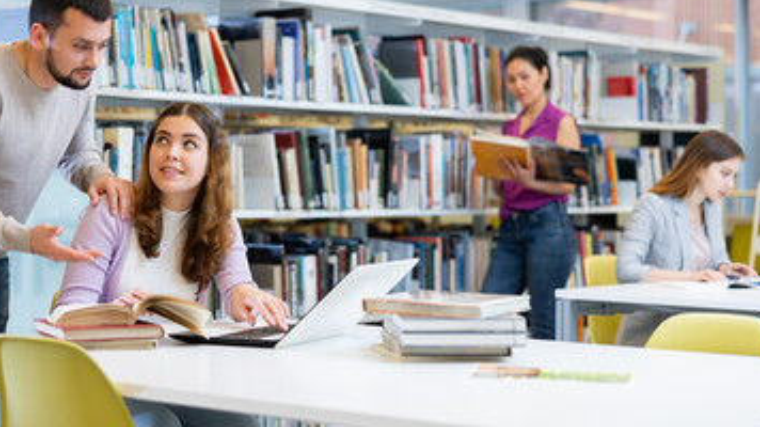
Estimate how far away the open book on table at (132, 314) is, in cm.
252.9
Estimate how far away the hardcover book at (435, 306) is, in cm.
246.2
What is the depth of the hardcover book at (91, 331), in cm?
252.1
